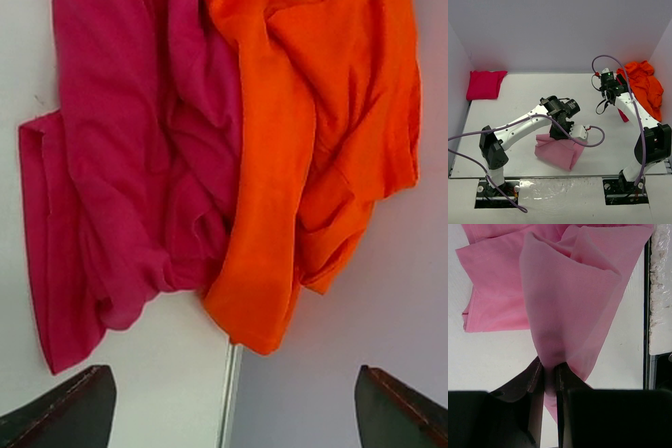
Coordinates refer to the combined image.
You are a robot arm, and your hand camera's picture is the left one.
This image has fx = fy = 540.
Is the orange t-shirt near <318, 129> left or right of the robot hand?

right

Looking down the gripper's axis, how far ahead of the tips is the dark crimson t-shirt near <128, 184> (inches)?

7.0

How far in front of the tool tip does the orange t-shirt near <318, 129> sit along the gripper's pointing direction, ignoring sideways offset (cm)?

24.3

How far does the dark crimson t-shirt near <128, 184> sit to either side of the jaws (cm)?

left 6.2

